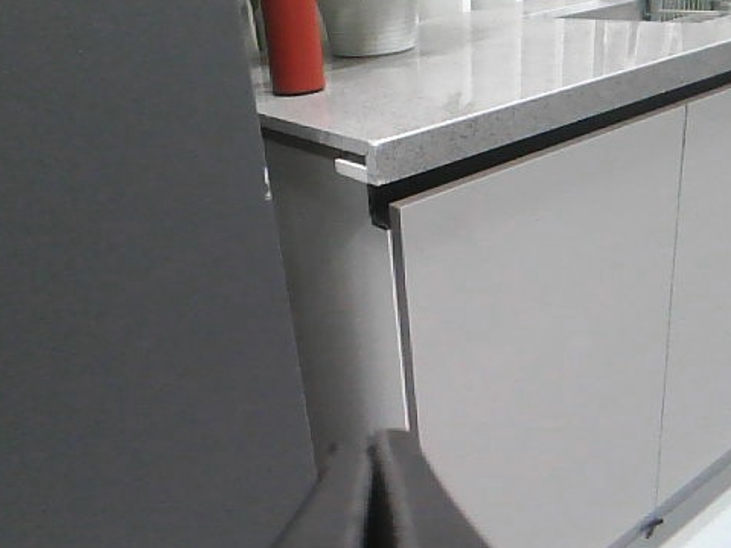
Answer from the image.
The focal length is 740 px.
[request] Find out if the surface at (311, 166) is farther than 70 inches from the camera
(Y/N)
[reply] N.
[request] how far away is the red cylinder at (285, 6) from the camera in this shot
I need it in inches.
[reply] 33.6
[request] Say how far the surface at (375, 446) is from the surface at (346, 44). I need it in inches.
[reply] 42.3
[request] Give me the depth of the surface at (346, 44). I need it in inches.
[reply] 44.0
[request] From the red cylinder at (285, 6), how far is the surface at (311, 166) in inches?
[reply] 8.3
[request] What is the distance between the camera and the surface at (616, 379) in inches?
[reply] 41.7
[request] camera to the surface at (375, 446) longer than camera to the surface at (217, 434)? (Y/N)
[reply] N.
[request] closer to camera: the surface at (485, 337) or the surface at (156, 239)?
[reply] surface at (156, 239)
